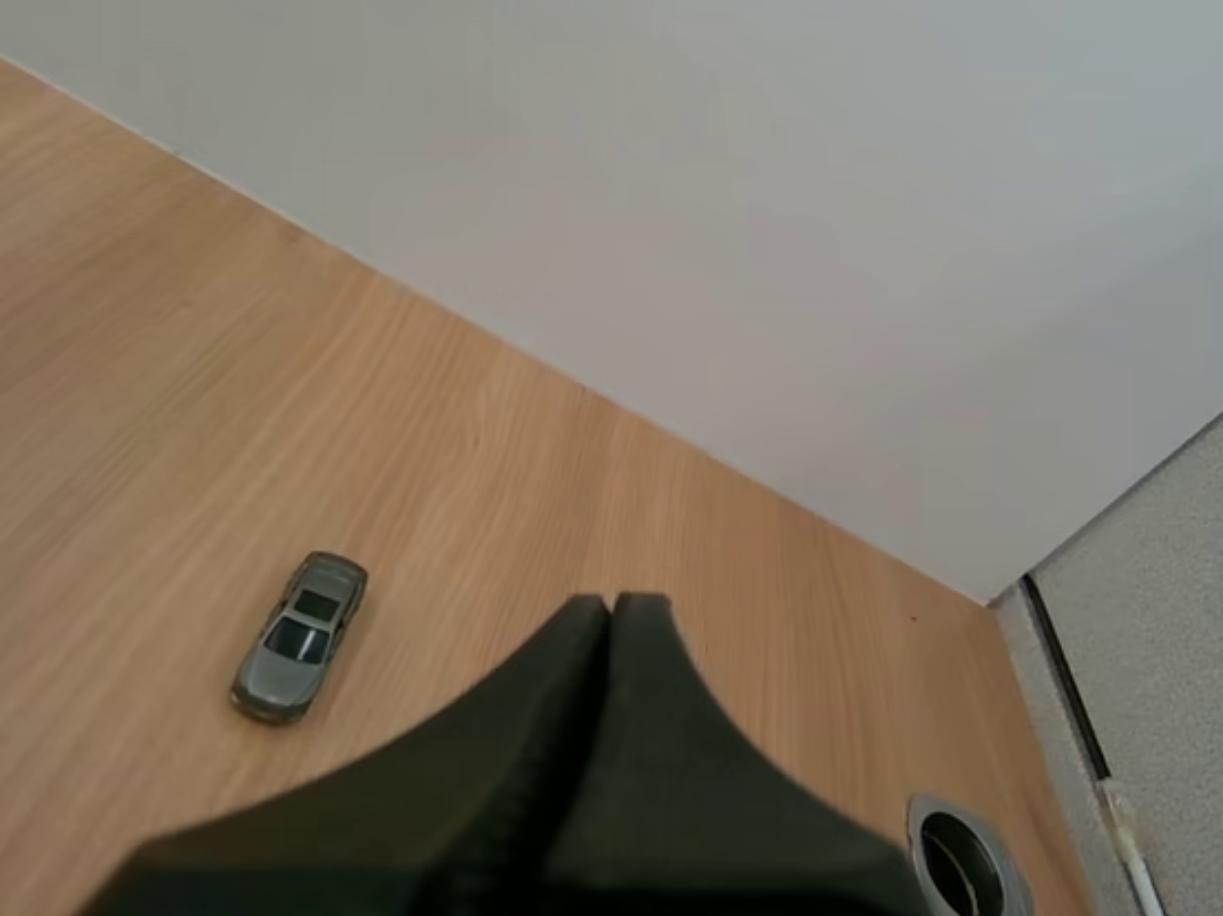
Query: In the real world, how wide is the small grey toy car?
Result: around 2.5 cm
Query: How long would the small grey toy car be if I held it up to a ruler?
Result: around 6.3 cm
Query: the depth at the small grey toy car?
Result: around 28.6 cm
